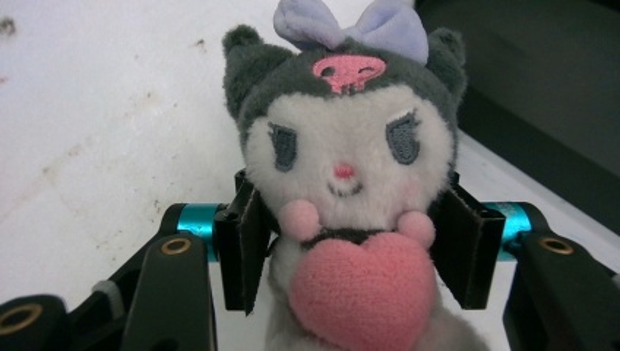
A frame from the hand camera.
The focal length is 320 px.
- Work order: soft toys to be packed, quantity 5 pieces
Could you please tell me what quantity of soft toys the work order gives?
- The work order gives a quantity of 5 pieces.
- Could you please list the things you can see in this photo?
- I can see a character toy with a bow and a heart, two gripper jaws holding it, a pale marked surface, and a dark area at the upper right.
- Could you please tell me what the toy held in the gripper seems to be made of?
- It seems to be made of soft, fuzzy plush fabric.
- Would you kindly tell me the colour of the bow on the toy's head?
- The bow is light purple.
- Is the spot at (532, 141) nearer the camera than the plush toy at (344, 160) is? Yes or no?
- No.
